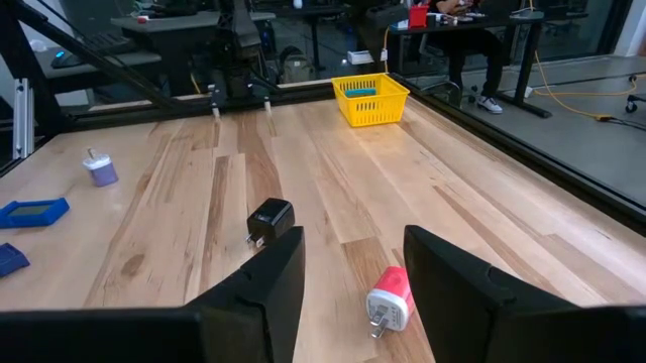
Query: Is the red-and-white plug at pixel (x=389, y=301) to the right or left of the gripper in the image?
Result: Right
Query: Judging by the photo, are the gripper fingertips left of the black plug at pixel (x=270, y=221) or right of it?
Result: Right
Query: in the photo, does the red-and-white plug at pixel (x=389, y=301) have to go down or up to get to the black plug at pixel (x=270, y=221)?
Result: Up
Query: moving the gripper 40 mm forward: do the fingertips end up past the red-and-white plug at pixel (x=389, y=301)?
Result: Nope
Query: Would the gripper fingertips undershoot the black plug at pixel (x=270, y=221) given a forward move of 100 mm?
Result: Yep
